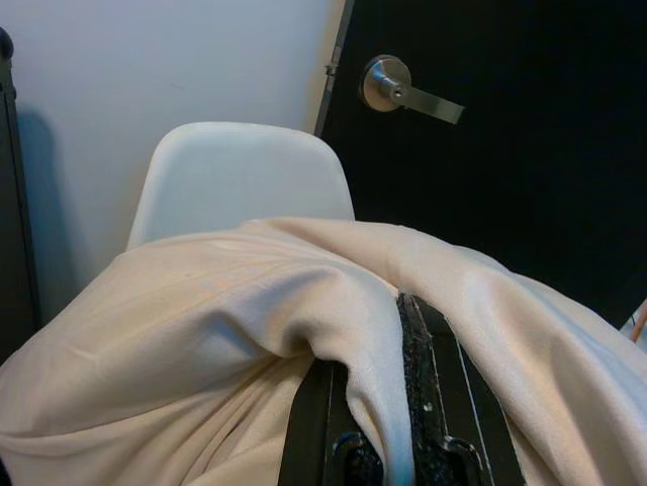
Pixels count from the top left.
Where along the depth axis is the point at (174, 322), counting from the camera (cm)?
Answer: roughly 9.7 cm
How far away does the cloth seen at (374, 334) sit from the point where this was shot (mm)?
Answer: roughly 76 mm
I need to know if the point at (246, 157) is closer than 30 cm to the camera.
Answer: no
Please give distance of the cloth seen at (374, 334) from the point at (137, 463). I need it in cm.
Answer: roughly 7.7 cm
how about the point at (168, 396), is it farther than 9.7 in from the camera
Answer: no
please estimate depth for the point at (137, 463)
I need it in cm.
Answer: roughly 10.7 cm
